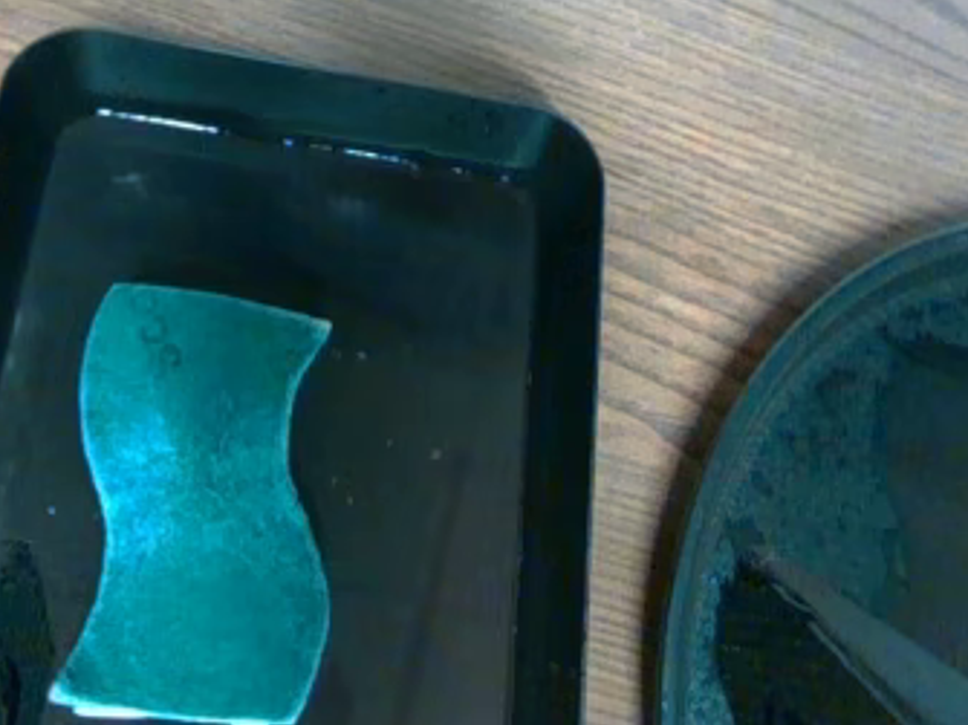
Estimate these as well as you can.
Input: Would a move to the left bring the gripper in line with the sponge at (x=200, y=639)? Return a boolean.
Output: true
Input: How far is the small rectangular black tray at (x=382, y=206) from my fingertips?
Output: roughly 23.6 centimetres
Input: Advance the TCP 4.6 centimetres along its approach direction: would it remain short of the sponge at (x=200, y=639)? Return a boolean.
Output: true
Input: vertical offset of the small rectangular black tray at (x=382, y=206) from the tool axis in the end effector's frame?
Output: down by 5.3 centimetres
